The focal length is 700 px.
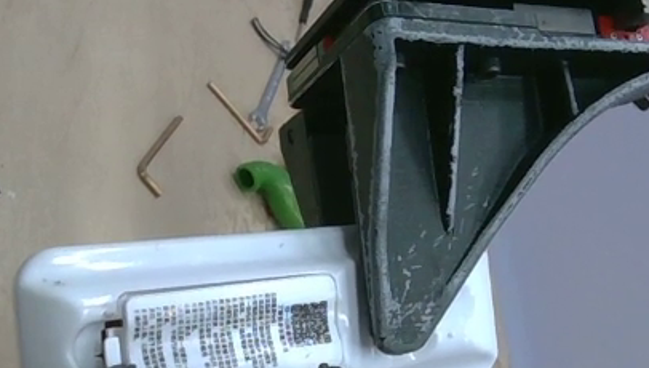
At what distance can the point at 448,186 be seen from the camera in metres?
0.186

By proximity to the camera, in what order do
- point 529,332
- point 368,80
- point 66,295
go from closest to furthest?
point 66,295, point 368,80, point 529,332

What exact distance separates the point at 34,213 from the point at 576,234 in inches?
22.98

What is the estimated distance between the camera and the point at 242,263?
0.169 meters

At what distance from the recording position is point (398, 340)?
174 millimetres

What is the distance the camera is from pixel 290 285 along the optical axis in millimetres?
170

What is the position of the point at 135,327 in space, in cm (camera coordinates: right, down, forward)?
(-4.2, 3.2, 14.9)

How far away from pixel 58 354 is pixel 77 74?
284 mm

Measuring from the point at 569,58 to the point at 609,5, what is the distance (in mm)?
23

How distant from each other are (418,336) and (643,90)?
0.318ft

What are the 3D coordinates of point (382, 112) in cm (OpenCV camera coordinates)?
(1.4, -1.7, 17.6)

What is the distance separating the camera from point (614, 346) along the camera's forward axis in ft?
2.272

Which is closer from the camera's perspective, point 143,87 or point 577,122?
point 577,122

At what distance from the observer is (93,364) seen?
147 mm

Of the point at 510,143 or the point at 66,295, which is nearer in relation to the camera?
the point at 66,295

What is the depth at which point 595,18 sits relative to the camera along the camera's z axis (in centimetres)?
21.4

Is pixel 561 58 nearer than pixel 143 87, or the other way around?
pixel 561 58

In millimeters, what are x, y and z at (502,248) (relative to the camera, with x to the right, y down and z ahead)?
(196, 74, 801)

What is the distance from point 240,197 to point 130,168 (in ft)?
0.302

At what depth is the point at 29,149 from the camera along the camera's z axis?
35.1cm

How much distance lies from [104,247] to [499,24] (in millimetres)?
115

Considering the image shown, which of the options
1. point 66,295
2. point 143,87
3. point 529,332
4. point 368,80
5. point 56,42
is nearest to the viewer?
point 66,295

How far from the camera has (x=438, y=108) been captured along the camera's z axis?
0.188 meters
